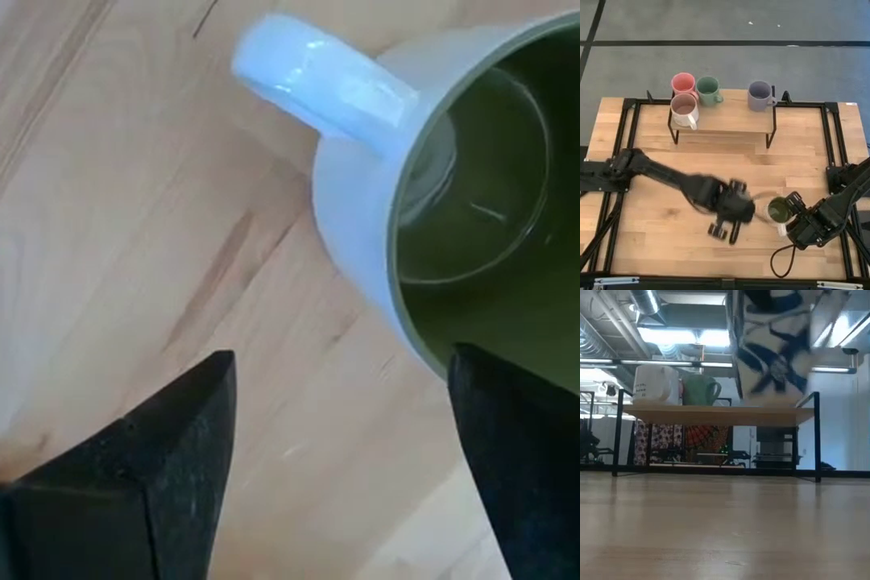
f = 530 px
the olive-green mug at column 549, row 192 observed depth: 7.8 inches
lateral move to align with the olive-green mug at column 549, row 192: 3.5 inches to the right
